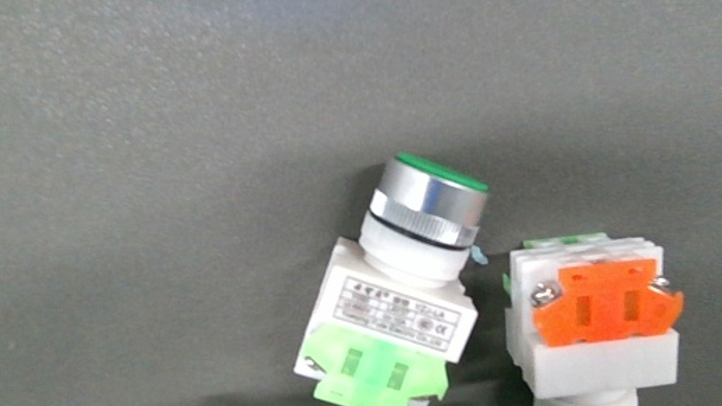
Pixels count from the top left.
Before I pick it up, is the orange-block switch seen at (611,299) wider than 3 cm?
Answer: no
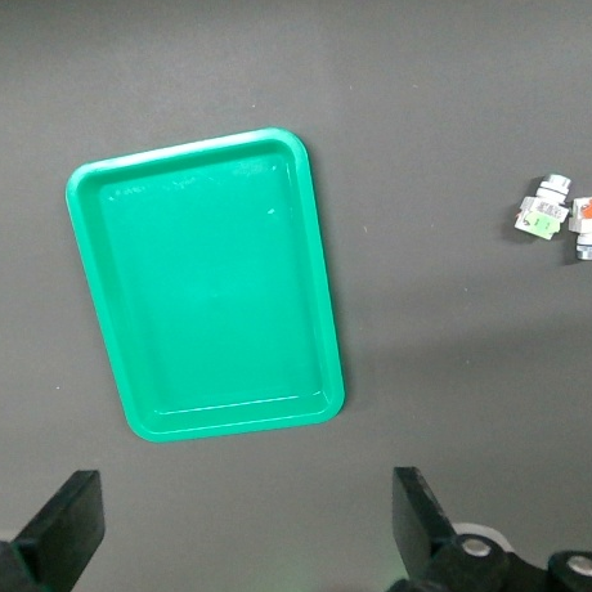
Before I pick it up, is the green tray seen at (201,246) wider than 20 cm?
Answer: yes
